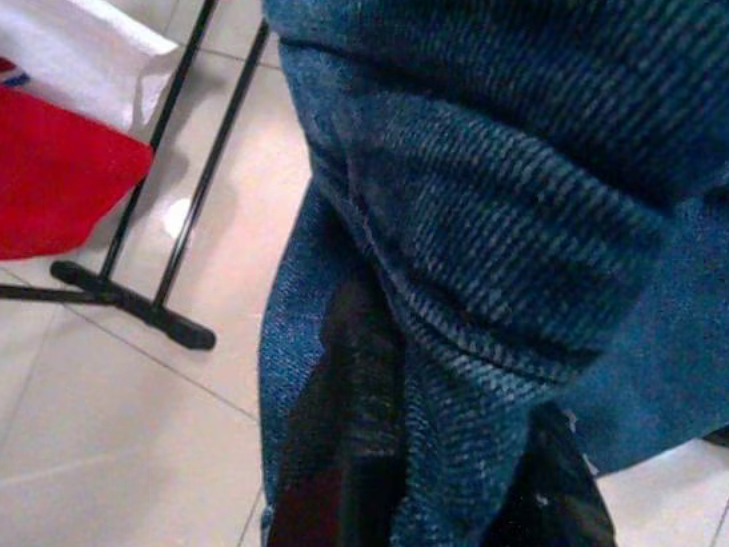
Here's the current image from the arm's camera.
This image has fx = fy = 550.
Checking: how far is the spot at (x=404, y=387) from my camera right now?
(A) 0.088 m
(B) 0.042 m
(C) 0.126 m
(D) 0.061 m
(D) 0.061 m
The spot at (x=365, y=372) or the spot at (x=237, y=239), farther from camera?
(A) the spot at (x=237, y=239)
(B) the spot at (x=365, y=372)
(A) the spot at (x=237, y=239)
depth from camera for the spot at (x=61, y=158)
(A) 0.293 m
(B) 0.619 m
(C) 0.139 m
(B) 0.619 m
